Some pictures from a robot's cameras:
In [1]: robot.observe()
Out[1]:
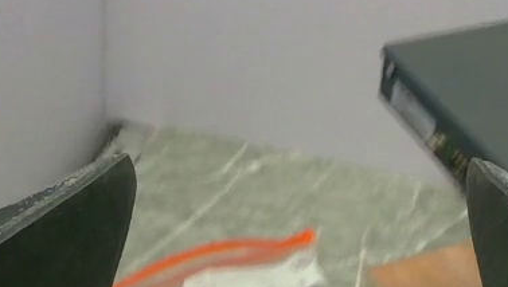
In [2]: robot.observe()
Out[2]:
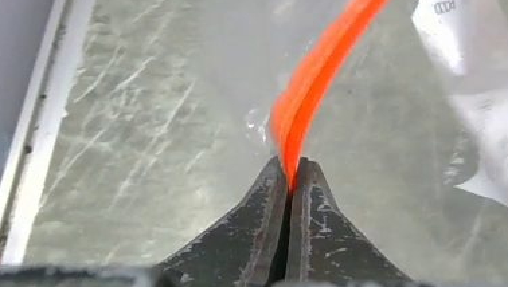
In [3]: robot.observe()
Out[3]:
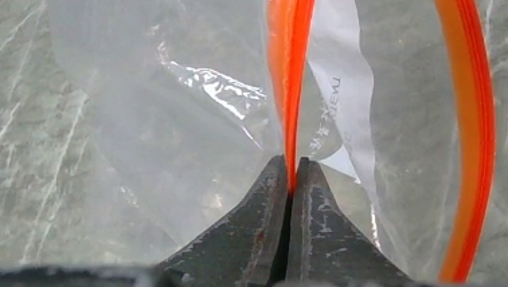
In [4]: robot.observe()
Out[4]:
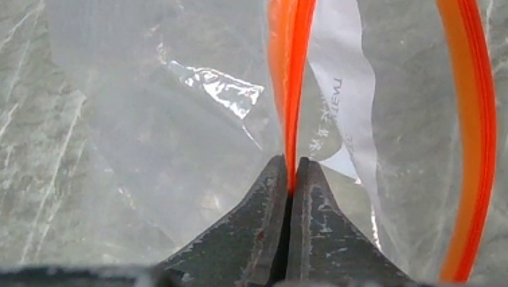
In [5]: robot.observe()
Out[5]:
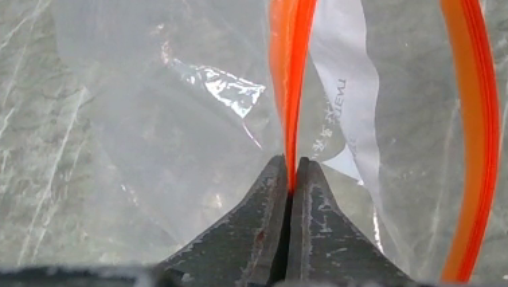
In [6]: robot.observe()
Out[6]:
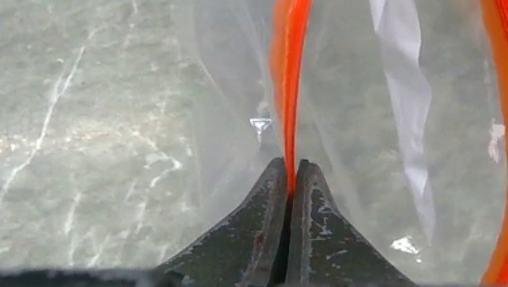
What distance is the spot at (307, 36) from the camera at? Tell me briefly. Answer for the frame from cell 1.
Estimated at 0.666 meters.
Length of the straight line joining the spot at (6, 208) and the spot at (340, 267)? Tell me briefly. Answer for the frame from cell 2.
~0.451 meters
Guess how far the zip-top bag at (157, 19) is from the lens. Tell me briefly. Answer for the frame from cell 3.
It's roughly 0.383 meters from the lens.
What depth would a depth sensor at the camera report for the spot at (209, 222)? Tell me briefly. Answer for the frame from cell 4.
Somewhere near 0.353 meters.
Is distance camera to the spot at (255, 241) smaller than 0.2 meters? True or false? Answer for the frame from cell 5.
true
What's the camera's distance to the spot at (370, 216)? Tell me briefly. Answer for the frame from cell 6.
That's 0.426 meters.
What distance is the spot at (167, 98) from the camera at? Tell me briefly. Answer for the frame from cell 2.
Roughly 0.459 meters.
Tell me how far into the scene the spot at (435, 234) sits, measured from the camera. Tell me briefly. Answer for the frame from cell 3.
That's 0.326 meters.
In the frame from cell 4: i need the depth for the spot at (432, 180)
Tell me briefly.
It's about 0.328 meters away.
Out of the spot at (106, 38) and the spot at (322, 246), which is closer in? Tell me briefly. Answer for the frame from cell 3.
It's the spot at (322, 246).
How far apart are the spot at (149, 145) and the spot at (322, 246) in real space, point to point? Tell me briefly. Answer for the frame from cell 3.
Around 0.293 meters, point to point.
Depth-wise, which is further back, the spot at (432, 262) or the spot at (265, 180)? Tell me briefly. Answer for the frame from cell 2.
The spot at (432, 262) is the more distant one.
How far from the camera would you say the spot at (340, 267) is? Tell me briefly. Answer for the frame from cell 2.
I'd estimate 0.081 meters.
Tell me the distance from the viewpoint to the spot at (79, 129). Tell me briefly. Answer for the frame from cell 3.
That's 0.384 meters.
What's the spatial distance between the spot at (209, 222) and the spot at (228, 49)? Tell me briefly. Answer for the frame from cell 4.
Approximately 0.105 meters.
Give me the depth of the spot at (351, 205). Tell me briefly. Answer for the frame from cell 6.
That's 0.425 meters.
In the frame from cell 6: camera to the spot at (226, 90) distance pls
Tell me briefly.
It's about 0.414 meters away.
